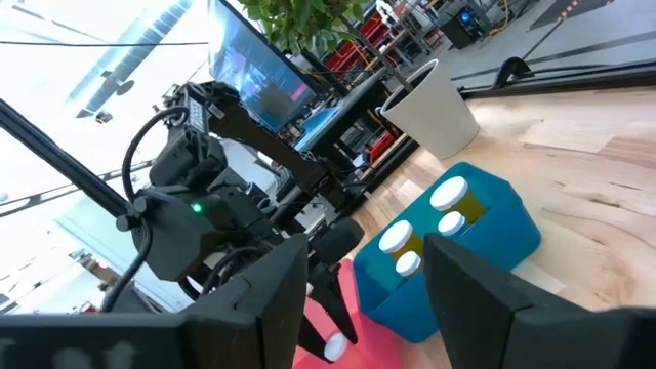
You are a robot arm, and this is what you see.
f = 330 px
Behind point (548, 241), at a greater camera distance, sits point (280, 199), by 96.0 centimeters.
